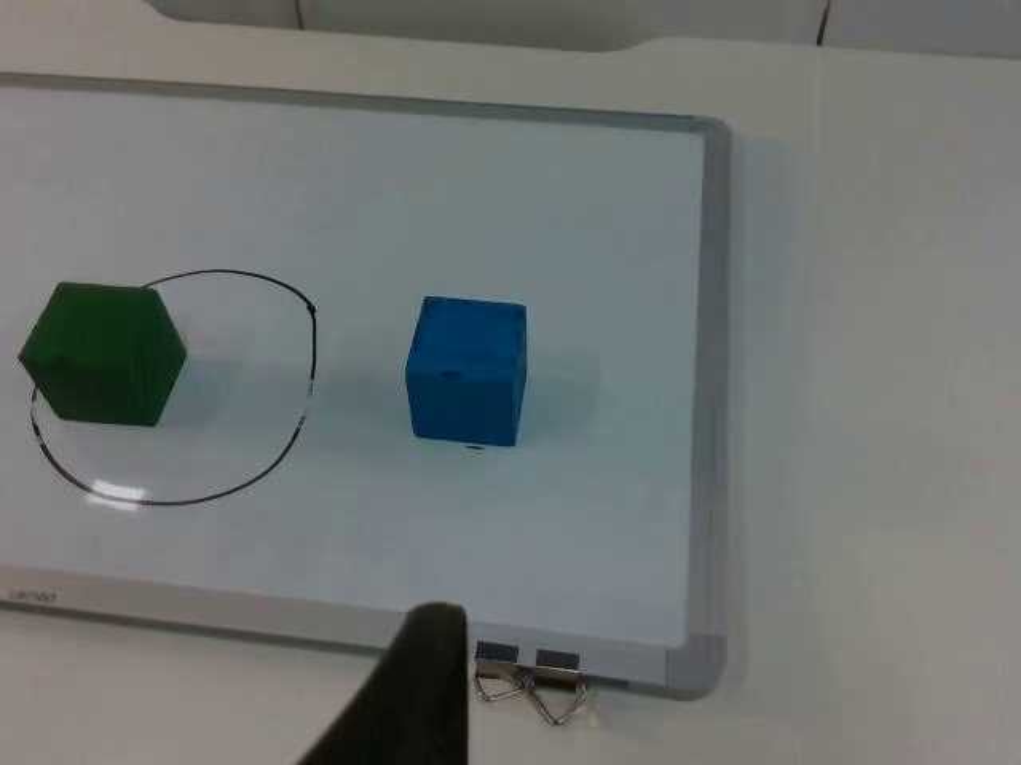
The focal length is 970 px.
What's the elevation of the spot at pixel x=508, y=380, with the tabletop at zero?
about 2 inches
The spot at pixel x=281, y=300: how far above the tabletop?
about 0 inches
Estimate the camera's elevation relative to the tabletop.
about 15 inches
